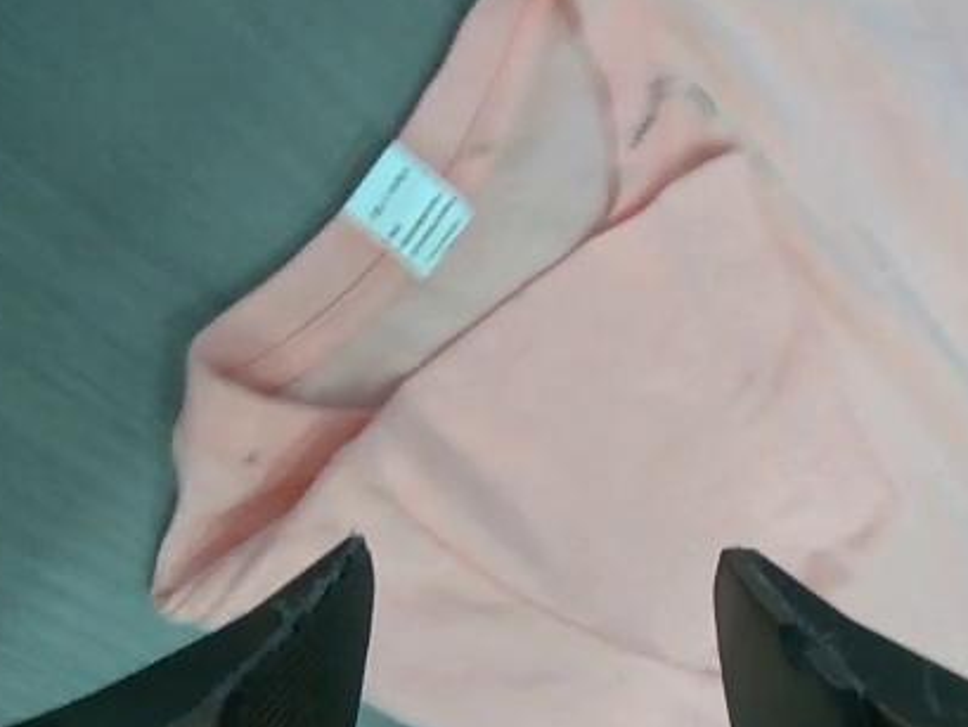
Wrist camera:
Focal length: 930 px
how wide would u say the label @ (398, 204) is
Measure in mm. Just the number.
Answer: 31
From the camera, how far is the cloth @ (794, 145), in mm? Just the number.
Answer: 335
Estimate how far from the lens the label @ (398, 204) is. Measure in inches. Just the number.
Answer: 10.6
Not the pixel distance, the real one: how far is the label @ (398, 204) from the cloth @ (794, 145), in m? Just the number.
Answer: 0.151
